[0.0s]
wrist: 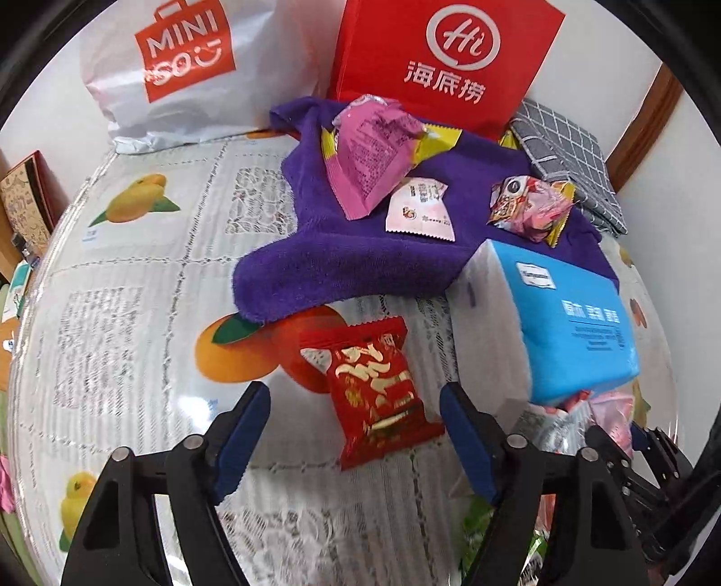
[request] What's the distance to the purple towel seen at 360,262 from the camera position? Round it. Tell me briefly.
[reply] It's 14 cm away.
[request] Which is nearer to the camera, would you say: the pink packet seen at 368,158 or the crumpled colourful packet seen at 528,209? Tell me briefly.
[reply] The nearer one is the pink packet.
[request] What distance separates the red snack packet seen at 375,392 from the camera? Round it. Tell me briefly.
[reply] About 11 cm from the camera.
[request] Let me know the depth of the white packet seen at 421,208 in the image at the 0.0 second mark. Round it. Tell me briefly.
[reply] The depth is 19 cm.
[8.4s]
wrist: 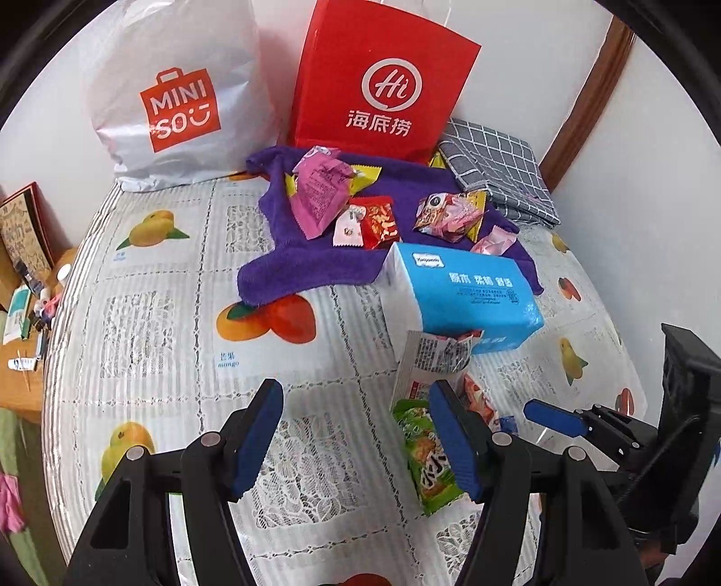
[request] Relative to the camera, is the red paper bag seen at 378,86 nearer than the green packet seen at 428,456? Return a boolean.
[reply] false
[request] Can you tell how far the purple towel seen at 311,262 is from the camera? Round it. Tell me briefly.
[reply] About 23 cm.
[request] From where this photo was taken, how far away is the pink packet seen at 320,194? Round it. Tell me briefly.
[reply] 26 cm or so.
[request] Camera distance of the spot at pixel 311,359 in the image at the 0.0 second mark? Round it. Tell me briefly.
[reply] That's 12 cm.
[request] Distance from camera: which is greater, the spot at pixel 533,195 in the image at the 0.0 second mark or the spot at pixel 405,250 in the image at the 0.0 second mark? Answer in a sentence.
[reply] The spot at pixel 533,195 in the image at the 0.0 second mark is the more distant one.
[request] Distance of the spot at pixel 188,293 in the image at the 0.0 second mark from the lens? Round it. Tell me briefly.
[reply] Roughly 14 cm.
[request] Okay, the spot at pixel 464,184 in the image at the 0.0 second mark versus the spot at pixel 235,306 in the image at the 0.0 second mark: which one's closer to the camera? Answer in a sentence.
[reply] It's the spot at pixel 235,306 in the image at the 0.0 second mark.
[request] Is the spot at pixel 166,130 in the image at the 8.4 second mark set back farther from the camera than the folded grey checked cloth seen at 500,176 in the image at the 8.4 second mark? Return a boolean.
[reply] false
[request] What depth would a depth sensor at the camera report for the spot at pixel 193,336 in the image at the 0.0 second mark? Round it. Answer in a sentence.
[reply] The spot at pixel 193,336 in the image at the 0.0 second mark sits about 13 cm away.
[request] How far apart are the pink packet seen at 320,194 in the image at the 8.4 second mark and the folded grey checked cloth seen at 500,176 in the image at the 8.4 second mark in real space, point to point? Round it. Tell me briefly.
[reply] It's about 38 cm.
